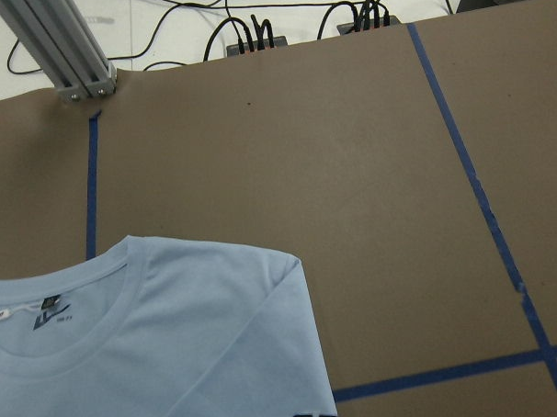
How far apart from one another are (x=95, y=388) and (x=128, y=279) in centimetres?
9.9

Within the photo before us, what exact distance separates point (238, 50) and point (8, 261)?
42.8 centimetres

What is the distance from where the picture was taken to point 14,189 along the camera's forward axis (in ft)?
1.550

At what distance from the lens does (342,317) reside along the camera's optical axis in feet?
1.264

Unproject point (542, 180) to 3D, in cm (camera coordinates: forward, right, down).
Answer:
(42.9, 26.8, -2.8)

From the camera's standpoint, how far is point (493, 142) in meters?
0.453

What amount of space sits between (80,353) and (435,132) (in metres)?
0.419

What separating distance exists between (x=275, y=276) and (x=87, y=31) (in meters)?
0.324

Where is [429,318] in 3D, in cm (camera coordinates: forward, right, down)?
(37.9, 13.5, 9.8)

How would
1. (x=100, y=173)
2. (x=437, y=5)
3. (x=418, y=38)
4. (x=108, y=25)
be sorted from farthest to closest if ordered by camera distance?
1. (x=108, y=25)
2. (x=437, y=5)
3. (x=418, y=38)
4. (x=100, y=173)

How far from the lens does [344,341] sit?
1.233 ft

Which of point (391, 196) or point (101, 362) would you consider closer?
point (101, 362)

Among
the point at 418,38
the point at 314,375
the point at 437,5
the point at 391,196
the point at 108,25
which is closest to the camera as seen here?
the point at 314,375

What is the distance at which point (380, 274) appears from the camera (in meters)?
0.400

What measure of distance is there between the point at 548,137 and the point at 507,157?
53 millimetres

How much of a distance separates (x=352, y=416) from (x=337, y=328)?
72mm

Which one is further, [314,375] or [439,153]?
[439,153]

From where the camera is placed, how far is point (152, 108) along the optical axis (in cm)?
50.7

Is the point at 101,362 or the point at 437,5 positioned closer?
the point at 101,362

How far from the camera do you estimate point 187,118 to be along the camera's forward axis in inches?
19.59

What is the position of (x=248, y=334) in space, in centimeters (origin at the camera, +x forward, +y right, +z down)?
(38.4, -2.7, 11.4)

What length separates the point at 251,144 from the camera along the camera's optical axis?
1.558 feet

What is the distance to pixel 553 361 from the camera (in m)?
0.356
